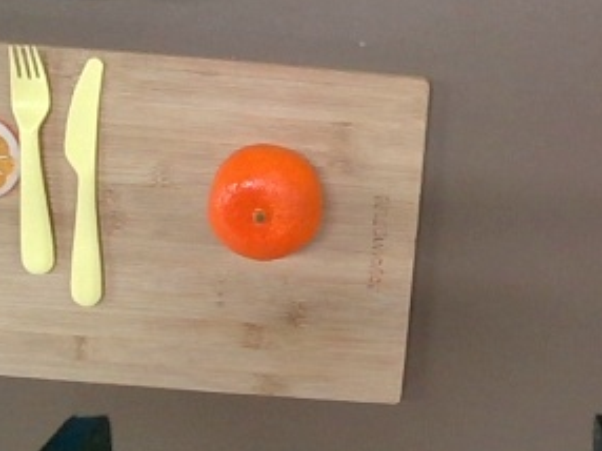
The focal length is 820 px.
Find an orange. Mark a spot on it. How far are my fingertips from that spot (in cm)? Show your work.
Where the fingertips would meet: at (355, 434), depth ~ 16.4 cm
Orange: at (266, 199), depth ~ 51.2 cm
Ahead = object depth - fingertip depth = 51.2 - 16.4 = 34.8 cm
Right of the fingertips ~ -7.8 cm
Down from the fingertips ~ -1.6 cm
Total distance = sqrt(ahead**2 + right**2 + down**2) = sqrt(34.8**2 + (-7.8)**2 + (-1.6)**2) = 35.7 cm
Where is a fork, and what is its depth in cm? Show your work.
Location: (28, 68)
Opposite edges: (28, 46), (37, 271)
Span in the image = sqrt((37 - 28)**2 + (271 - 46)**2) = 225 px
Real span ~ 15.7 cm
Depth = focal length * real span / span in the image = 820 * 15.7 / 225 = 57.2 cm
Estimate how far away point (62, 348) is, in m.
0.581
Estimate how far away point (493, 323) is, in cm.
59.8
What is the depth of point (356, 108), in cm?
56.4
